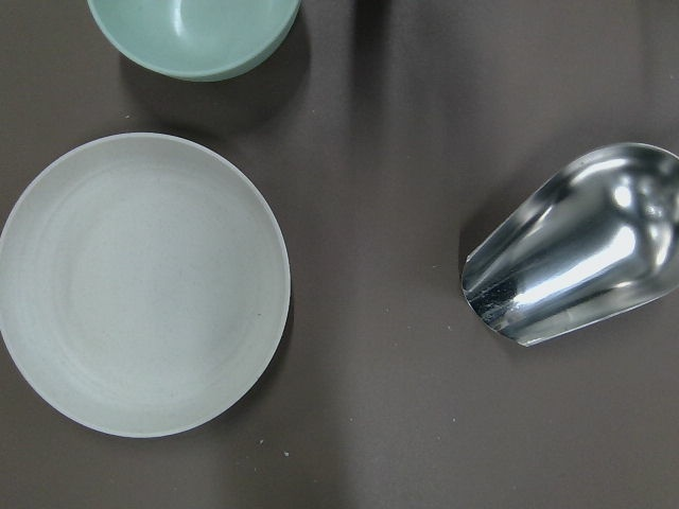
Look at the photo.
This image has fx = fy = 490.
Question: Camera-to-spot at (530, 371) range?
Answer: The z-distance from the camera to the spot at (530, 371) is 33.5 centimeters.

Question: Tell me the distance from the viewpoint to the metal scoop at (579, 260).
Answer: Relative to the camera, the metal scoop at (579, 260) sits at a depth of 31.0 centimeters.

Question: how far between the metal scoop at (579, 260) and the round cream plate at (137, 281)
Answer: distance from the metal scoop at (579, 260) to the round cream plate at (137, 281) is roughly 29.8 centimeters

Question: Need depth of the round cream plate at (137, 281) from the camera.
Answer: The estimated depth of the round cream plate at (137, 281) from the camera is 34.7 centimeters.

